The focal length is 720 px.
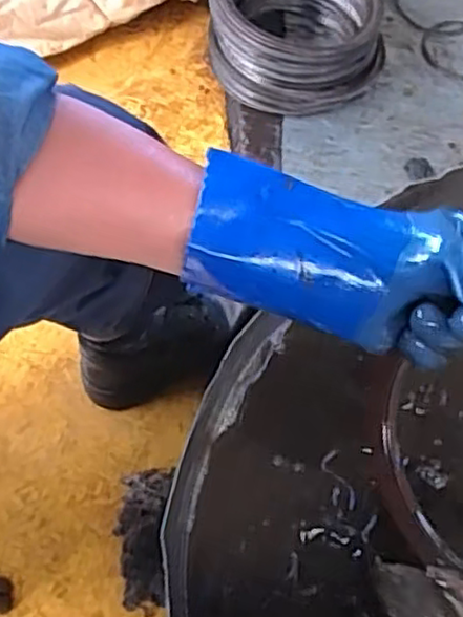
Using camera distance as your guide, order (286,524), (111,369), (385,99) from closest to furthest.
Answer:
1. (286,524)
2. (111,369)
3. (385,99)

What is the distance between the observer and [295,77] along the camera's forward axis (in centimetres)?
88.3

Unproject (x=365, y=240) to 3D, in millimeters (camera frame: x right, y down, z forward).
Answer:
(71, -36, 376)

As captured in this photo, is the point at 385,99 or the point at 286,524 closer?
the point at 286,524

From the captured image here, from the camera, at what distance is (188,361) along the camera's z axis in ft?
2.67

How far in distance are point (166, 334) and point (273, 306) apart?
40.3cm

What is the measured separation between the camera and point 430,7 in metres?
1.07

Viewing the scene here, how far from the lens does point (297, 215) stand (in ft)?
1.24

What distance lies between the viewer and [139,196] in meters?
0.38

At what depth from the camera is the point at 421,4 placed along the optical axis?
1.08 m

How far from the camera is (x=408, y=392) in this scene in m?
0.52

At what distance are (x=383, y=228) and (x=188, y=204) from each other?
105 mm

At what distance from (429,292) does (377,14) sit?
2.062ft

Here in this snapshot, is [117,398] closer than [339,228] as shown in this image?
No

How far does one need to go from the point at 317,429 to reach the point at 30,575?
0.42m

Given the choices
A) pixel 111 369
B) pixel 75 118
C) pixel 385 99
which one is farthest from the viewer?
pixel 385 99

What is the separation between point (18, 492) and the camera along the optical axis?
802 millimetres

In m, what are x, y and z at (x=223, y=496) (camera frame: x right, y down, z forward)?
(-0.006, 0.127, 0.494)

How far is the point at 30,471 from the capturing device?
2.663ft

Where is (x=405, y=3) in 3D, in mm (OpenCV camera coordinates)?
(269, -471, 1082)

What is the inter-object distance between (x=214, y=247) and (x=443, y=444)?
0.24 metres

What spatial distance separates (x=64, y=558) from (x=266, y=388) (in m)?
0.38

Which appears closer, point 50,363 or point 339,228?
point 339,228
